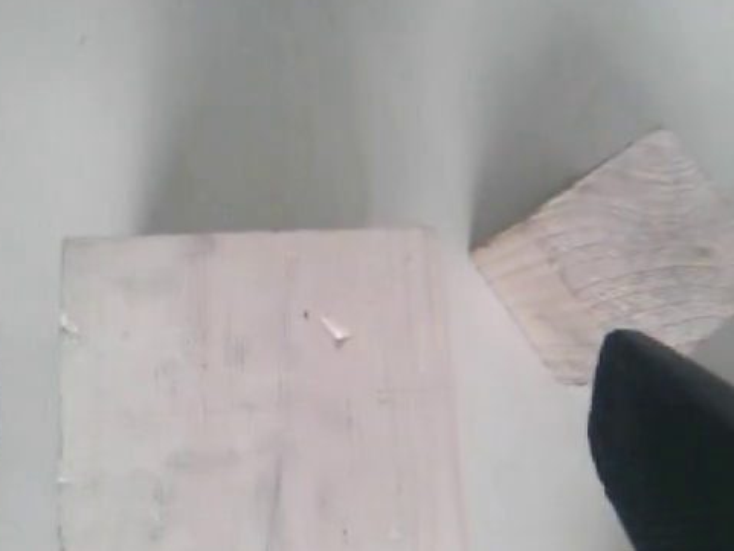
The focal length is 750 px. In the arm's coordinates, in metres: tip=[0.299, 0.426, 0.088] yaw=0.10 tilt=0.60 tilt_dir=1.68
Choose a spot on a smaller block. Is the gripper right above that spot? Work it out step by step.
Smaller block: pixel (623, 249)
Where the gripper would land: (286, 371)
Error right in the image ≈ 0.085 m
Error up in the image ≈ 0.031 m
Image right, in the arm's axes = (cos(yaw), sin(yaw)) = (cos(0.10), sin(0.10)) = (0.995, 0.100)
Image up, in the arm's axes = (-sin(yaw), cos(yaw)) = (-0.100, 0.995)
Move = error right × image right + error up × image up = 0.085 × (0.995, 0.100) + 0.031 × (-0.100, 0.995) = (0.081, 0.039) m
Goal = tip + move = (0.299, 0.426) + (0.081, 0.039) = (0.380, 0.465) m
Distance to move = √(0.081² + 0.039²) = 0.090 m
Lined up (within 0.02 m)? 0.090 ≥ 0.02, so no
